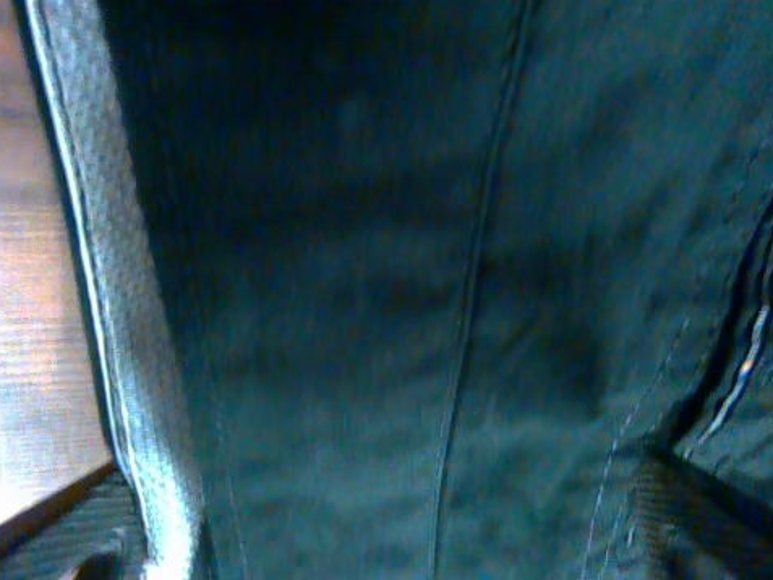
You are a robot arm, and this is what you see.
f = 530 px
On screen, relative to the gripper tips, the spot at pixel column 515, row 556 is lower.
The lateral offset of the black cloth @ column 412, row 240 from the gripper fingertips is 3 mm right.
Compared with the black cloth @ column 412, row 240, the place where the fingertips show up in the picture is lower.
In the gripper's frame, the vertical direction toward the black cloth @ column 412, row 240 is up.
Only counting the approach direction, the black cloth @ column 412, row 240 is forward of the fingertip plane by 7 mm.
